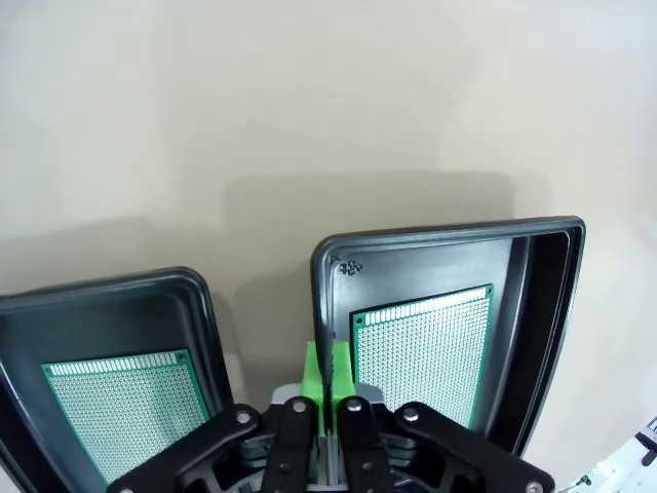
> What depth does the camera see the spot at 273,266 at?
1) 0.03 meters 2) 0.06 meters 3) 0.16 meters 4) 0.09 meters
3)
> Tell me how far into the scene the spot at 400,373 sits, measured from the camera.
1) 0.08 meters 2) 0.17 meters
2)
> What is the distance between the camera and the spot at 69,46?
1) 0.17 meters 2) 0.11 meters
2)
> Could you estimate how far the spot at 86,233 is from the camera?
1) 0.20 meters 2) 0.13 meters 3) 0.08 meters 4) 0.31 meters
2)
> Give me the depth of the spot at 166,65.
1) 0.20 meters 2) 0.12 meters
2)
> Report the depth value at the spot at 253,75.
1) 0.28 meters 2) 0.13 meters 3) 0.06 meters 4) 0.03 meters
2)
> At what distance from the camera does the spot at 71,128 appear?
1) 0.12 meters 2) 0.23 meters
1)
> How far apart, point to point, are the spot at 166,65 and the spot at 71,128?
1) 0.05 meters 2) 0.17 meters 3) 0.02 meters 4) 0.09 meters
1)
